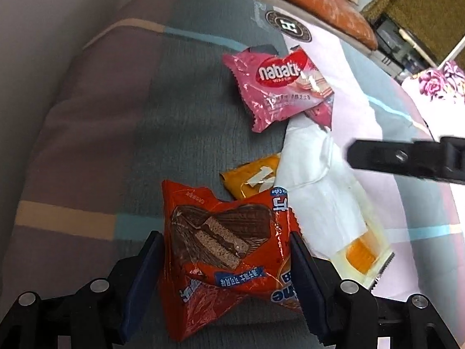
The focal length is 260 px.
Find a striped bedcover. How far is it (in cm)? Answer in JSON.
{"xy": [84, 153], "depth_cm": 14.5}
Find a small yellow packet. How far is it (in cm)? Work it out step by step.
Location: (250, 175)
Edge pixels: (225, 188), (276, 169)
Span in pixels = √((276 − 225)² + (188 − 169)²) = 54 px
True span ≈ 3.6 cm
Depth = focal length × true span / span in pixels = 260 × 3.6 / 54 = 17.3 cm
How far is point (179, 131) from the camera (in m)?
0.178
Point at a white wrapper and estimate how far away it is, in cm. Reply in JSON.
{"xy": [321, 189], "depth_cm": 17.1}
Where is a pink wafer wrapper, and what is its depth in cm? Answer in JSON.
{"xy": [280, 86], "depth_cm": 19.2}
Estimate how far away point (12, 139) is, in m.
0.152
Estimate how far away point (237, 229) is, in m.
0.108
